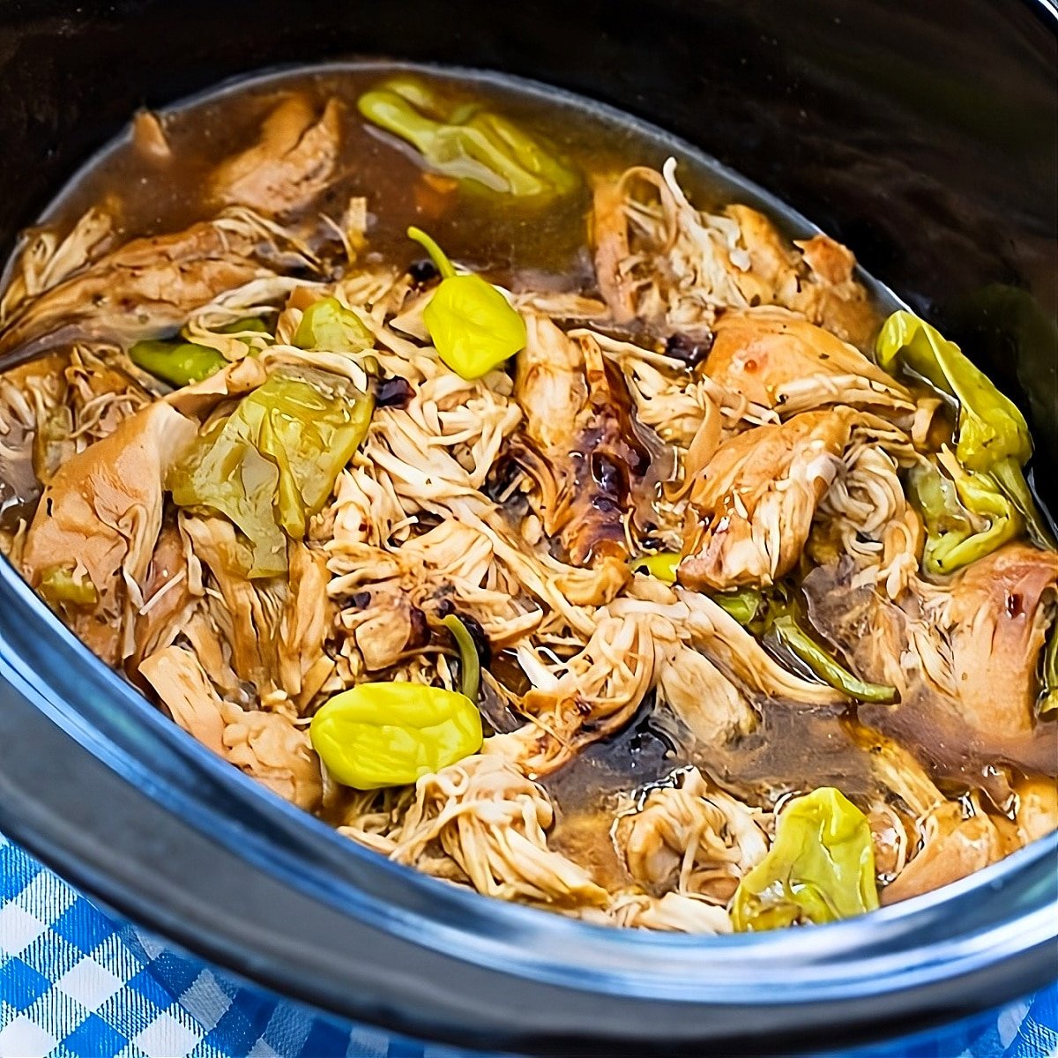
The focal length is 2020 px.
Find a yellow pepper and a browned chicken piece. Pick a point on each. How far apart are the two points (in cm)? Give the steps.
Yellow pepper: pixel (977, 411), depth ≈ 49.0 cm
Browned chicken piece: pixel (105, 527), depth ≈ 44.7 cm
Gap in the image plane ≈ 20.4 cm
Depth gap = 49.0 − 44.7 = 4.3 cm
Straight-line distance = √(gap in the image plane² + depth gap²) = √(20.4² + 4.3²) = 20.8 cm
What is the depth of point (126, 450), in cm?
45.3
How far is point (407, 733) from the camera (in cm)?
43.2
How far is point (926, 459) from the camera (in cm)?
48.6
